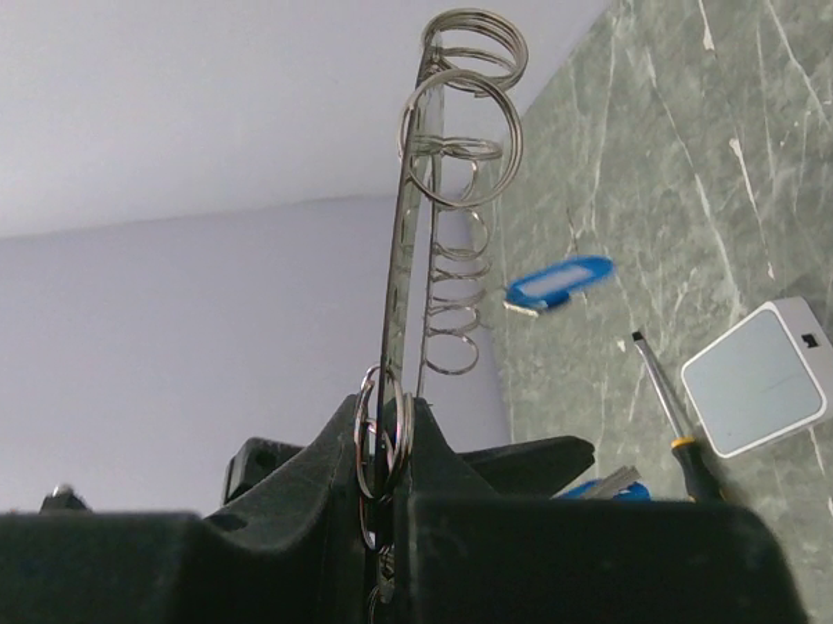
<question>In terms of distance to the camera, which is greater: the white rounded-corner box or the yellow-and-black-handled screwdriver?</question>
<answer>The yellow-and-black-handled screwdriver.</answer>
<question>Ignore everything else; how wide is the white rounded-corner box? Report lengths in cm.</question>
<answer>~7.0 cm.</answer>
